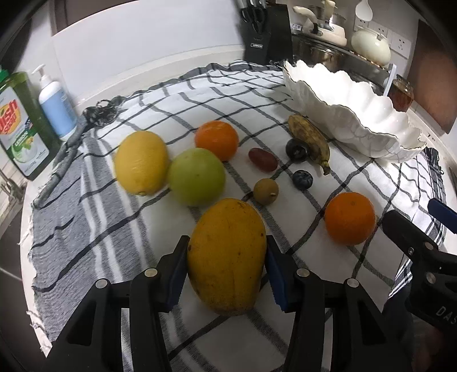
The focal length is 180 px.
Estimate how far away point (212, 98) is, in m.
0.274
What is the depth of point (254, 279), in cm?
8.9
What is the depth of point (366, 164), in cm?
18.5
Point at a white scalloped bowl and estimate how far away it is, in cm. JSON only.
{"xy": [364, 120], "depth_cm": 25.3}
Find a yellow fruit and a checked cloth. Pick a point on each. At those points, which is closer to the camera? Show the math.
Yellow fruit: at (227, 244), depth ≈ 9.1 cm
Checked cloth: at (92, 230), depth ≈ 13.6 cm
Comparison: 9.1 < 13.6
Closer: yellow fruit
